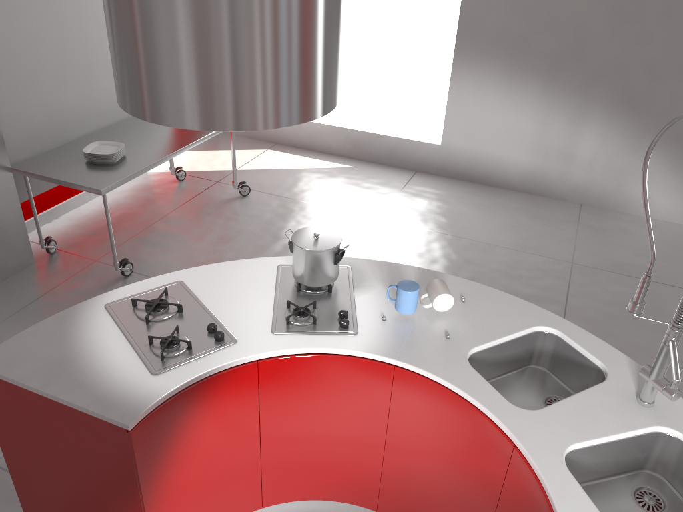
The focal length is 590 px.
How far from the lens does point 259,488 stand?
227 cm

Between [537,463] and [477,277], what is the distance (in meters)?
2.53

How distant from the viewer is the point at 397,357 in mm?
1963

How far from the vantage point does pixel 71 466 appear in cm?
190

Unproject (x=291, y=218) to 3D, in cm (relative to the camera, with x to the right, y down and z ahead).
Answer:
(-40, -30, 469)

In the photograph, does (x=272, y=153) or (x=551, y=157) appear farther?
(x=272, y=153)

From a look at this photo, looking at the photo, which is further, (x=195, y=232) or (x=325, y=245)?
(x=195, y=232)

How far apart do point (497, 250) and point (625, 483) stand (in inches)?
108

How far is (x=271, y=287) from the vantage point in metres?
2.28

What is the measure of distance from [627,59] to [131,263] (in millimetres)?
3949

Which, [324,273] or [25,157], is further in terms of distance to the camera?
[25,157]

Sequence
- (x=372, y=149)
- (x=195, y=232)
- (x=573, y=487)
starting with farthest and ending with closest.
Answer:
(x=372, y=149) → (x=195, y=232) → (x=573, y=487)

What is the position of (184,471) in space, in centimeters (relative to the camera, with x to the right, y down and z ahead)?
(-52, 72, 197)

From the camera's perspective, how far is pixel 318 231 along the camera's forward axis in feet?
7.41

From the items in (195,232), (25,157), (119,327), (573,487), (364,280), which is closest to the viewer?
(573,487)

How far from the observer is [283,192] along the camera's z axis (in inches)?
201

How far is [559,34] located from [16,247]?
13.9 ft

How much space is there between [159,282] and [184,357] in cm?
48

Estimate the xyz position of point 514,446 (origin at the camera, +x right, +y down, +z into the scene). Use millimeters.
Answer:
(497, 547, 1698)

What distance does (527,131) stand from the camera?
507cm

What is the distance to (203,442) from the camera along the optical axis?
1.98 meters

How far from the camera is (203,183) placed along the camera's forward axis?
517cm

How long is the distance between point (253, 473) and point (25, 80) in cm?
287
